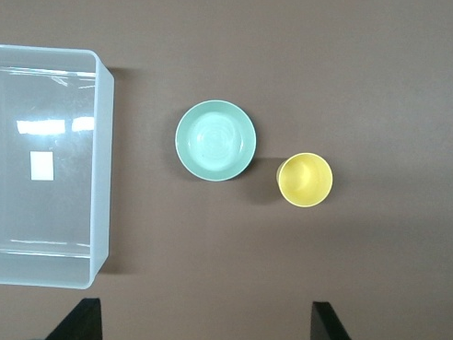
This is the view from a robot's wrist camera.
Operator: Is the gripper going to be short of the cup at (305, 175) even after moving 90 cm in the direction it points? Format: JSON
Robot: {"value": false}
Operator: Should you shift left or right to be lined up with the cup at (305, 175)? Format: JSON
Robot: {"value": "right"}
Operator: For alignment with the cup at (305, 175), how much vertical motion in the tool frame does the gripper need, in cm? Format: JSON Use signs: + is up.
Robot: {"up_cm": 4.4}
